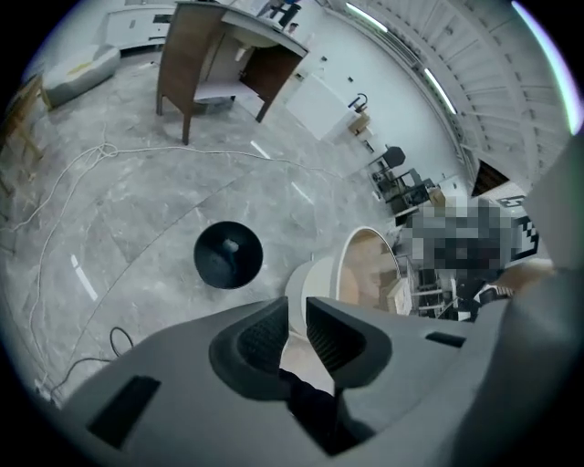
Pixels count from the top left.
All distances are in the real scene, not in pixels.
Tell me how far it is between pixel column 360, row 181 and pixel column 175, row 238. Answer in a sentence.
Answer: The vector from pixel column 360, row 181 to pixel column 175, row 238 has a length of 225.4 centimetres.
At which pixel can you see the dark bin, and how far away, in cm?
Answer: column 228, row 255, 56.9 centimetres
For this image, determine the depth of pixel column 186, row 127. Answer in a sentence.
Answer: Seen from the camera, pixel column 186, row 127 lies at a depth of 51.9 centimetres.
